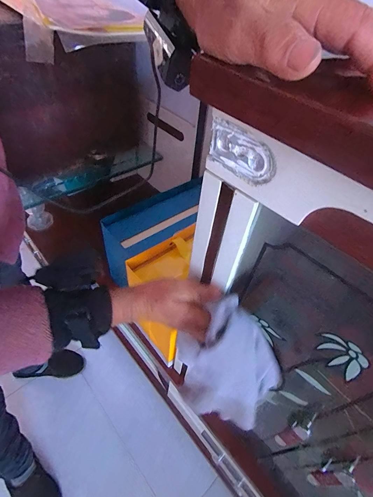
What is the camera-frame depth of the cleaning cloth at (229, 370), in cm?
28.7
